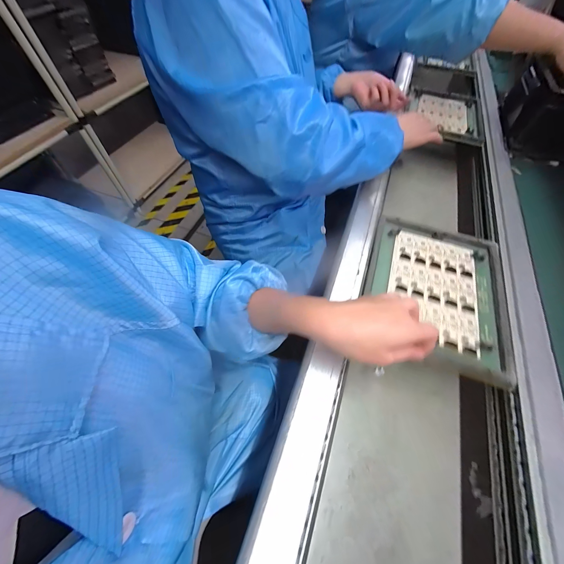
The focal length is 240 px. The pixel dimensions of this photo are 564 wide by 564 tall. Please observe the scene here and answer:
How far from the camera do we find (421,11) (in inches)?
22.31

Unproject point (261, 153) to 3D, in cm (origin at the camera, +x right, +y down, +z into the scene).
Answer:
(-3.1, -19.3, 35.7)

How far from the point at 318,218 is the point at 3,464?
0.62 meters

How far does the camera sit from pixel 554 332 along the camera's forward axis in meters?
0.61

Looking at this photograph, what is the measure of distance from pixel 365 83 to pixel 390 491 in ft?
2.52

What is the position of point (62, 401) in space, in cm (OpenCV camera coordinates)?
(-13.7, 7.5, 14.9)

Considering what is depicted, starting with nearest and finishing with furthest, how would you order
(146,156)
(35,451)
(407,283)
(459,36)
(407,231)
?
(35,451) < (407,283) < (407,231) < (459,36) < (146,156)

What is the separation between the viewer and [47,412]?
14.1 cm

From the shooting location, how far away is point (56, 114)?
964 mm

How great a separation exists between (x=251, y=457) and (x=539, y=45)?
1013 millimetres

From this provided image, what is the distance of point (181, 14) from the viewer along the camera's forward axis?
29.3 cm

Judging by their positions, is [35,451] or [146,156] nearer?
[35,451]

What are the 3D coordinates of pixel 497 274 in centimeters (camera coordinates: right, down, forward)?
(34.4, -1.1, 38.2)

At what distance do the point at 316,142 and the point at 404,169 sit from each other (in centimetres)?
49.7

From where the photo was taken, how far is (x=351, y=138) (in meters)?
0.35

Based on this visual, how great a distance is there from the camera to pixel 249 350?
28.9 centimetres

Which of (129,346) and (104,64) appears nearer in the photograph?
(129,346)

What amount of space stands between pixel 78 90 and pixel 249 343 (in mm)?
1511

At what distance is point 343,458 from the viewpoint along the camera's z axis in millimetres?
343

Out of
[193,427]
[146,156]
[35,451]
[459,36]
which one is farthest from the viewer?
[146,156]

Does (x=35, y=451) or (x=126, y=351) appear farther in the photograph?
(x=126, y=351)

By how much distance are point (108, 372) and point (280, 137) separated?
332 mm

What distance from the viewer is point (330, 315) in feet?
0.80
